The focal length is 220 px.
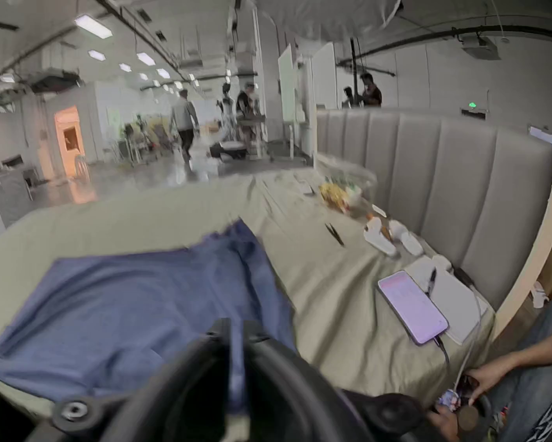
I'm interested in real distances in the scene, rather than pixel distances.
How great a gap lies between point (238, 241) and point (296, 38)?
6.908 metres

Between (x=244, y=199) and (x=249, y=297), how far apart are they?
1.730 ft

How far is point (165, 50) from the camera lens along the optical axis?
551.3 centimetres

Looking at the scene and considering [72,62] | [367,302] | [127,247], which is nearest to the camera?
[367,302]

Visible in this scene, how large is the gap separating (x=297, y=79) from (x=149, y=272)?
13.765 feet

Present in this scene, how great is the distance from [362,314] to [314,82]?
356.3 cm

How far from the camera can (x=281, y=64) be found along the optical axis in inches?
155.36

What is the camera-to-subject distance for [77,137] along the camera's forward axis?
4.742 meters

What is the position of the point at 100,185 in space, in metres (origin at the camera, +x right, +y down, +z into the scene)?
(-3.405, -0.735, 3.378)

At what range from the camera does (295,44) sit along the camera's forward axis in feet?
16.334

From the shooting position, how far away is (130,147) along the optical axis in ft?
16.543

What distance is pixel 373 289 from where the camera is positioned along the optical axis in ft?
1.367

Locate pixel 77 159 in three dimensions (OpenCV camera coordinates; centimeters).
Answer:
(-575.9, -191.2, 457.7)

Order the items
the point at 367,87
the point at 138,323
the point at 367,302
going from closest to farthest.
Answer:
1. the point at 138,323
2. the point at 367,302
3. the point at 367,87

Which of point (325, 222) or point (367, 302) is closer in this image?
point (367, 302)

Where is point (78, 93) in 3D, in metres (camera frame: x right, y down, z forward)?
(-5.999, -4.203, 4.276)

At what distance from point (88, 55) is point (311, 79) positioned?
739.4cm

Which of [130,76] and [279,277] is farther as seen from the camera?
[130,76]

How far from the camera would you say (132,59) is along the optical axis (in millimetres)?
4948

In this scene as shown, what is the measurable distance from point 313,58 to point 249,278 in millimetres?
3636

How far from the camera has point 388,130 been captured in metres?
0.633

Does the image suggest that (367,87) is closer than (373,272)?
No

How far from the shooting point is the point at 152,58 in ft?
17.370
